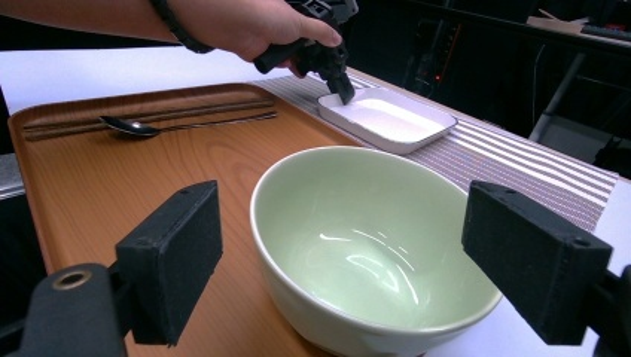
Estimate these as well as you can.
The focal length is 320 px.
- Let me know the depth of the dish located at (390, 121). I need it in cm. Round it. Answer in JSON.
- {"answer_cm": 44}
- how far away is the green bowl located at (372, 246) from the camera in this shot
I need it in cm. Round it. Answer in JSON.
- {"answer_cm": 22}
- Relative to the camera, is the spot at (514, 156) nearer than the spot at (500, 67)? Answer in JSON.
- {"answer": true}
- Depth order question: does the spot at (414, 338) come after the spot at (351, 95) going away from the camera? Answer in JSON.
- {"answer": false}
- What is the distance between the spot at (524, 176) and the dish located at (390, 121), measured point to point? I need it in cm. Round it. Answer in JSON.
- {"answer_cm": 17}
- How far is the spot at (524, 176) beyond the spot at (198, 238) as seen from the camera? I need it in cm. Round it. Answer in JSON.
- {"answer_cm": 27}
